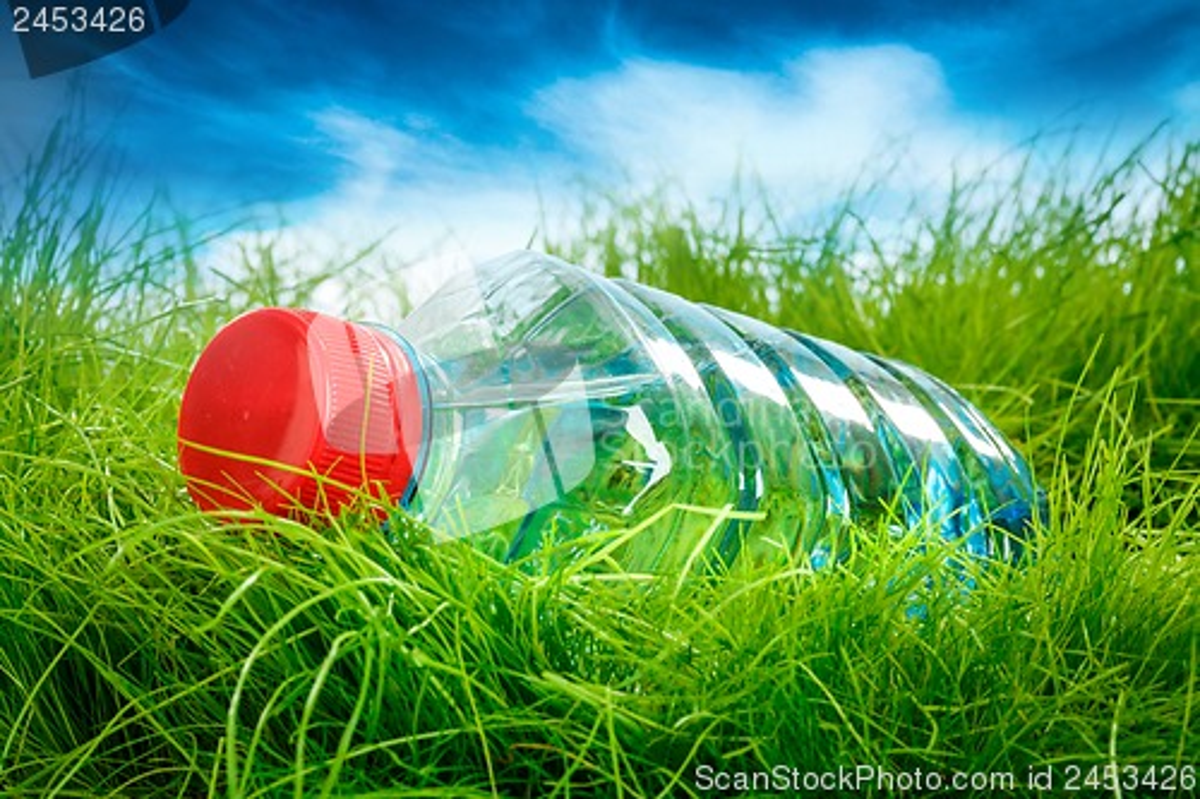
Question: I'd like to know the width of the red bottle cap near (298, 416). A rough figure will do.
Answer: 38 mm

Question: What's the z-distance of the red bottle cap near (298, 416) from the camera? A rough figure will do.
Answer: 322 mm

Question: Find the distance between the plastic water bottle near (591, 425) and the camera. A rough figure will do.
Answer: 350 mm

